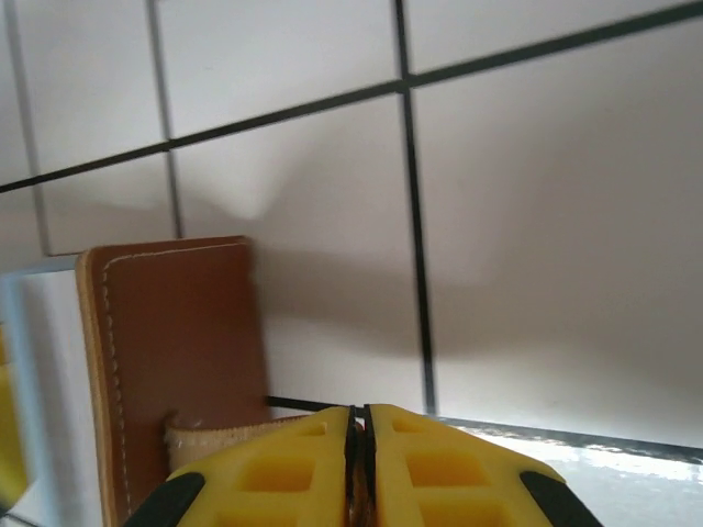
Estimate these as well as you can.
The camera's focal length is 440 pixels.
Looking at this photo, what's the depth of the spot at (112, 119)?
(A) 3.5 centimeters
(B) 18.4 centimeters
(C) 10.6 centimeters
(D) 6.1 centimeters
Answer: (B)
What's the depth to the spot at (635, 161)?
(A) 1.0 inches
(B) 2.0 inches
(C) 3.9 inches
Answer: (C)
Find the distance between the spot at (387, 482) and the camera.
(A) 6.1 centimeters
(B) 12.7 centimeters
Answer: (A)
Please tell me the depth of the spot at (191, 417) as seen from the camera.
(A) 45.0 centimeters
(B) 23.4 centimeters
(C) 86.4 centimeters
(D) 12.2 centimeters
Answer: (D)
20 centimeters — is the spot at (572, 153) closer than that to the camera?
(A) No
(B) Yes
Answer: (B)
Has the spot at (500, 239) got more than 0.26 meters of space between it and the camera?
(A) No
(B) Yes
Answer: (A)
